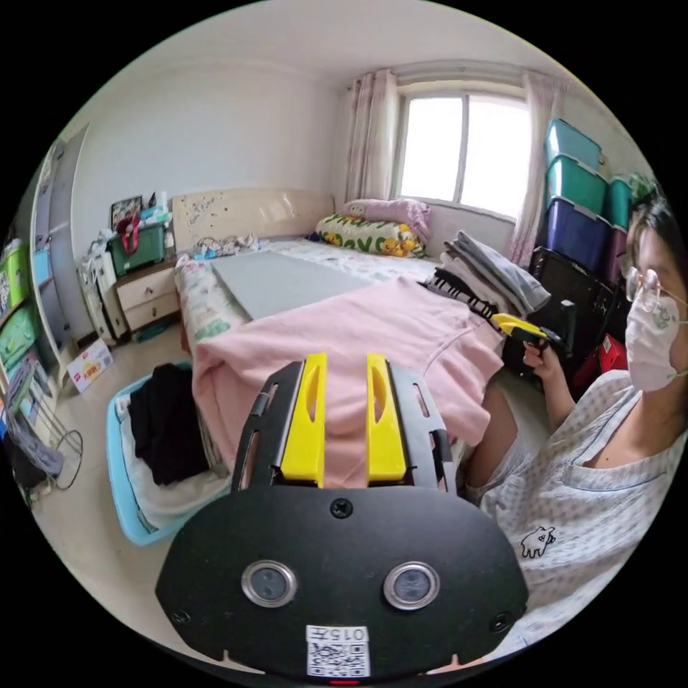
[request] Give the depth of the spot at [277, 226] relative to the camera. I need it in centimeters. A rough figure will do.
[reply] Approximately 224 centimeters
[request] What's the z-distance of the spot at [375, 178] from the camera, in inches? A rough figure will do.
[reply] Approximately 77 inches
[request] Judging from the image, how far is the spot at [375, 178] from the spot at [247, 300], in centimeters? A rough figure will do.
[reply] Approximately 251 centimeters
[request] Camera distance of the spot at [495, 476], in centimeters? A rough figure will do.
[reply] Approximately 50 centimeters
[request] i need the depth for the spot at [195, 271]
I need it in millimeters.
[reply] Approximately 1079 millimeters
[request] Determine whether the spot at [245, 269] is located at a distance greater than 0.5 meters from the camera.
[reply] Yes
